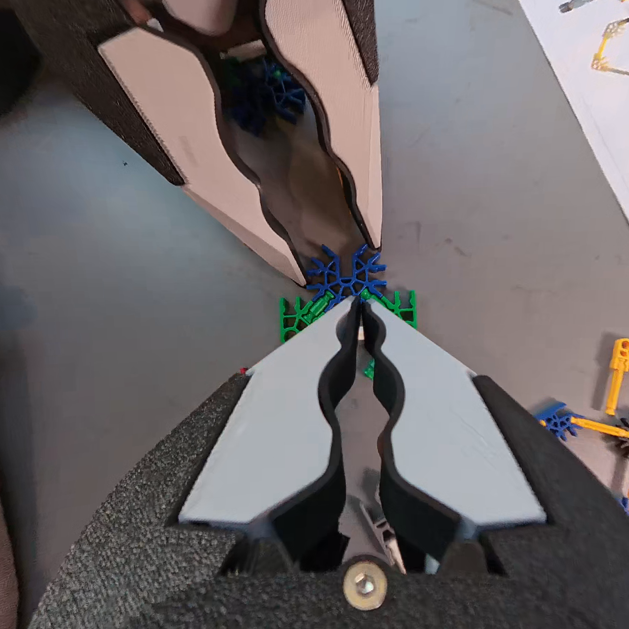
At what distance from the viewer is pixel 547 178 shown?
0.173m

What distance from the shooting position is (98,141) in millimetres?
219

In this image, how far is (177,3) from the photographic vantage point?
0.139m

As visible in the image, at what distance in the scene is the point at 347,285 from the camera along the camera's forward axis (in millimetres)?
178

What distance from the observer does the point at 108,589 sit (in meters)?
0.056

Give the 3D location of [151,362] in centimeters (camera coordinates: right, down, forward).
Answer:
(-7.7, 2.5, 19.5)

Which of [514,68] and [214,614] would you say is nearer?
[214,614]

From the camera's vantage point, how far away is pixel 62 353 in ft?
0.668

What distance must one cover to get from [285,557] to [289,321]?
0.133 meters

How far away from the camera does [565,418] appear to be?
0.149 m

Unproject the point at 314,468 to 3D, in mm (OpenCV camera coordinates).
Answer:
(1, 30, 71)

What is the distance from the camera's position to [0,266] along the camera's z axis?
0.217 metres

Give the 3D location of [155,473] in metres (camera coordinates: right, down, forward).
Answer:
(-0.029, 0.031, 0.074)

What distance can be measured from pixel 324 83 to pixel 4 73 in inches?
7.24

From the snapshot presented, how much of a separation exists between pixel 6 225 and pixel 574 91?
0.292m

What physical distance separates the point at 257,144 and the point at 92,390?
14.6 centimetres

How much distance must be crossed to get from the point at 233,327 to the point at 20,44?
0.592ft

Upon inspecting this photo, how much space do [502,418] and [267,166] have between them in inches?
6.65

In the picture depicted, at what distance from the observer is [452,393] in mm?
86
